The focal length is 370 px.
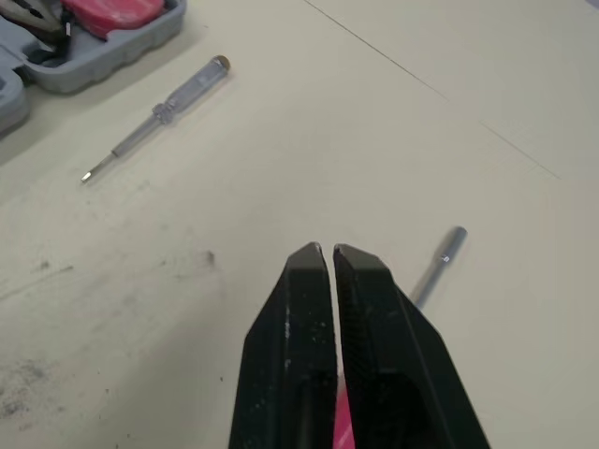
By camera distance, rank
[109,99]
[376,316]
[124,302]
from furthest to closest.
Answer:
[109,99] → [124,302] → [376,316]

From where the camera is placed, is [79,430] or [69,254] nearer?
[79,430]

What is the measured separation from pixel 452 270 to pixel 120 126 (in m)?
0.225

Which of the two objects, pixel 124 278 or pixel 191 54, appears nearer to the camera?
pixel 124 278

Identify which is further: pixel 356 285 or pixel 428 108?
pixel 428 108

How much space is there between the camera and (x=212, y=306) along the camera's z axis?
18.9 cm

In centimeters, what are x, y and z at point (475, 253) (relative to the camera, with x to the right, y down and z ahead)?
(12.0, 1.8, 24.8)

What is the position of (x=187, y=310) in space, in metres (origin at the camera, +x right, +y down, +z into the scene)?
(-0.057, 0.042, 0.185)

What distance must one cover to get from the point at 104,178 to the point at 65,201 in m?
0.023

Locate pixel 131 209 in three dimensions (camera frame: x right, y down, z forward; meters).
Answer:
(-0.092, -0.010, 0.198)

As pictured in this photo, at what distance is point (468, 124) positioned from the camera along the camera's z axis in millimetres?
310

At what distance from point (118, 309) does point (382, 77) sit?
0.263m

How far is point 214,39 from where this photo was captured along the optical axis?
26.3cm

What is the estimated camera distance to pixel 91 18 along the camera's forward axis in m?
0.220

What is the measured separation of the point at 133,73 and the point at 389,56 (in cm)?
21.3

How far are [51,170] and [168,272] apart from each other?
84 millimetres

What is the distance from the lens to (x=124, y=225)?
193mm

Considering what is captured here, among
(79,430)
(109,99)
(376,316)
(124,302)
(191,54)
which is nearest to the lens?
(376,316)

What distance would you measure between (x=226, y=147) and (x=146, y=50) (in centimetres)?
8.9

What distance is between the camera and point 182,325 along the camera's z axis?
181mm

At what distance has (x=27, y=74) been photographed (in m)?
0.200

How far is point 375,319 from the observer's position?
65mm

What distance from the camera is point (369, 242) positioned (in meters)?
0.229
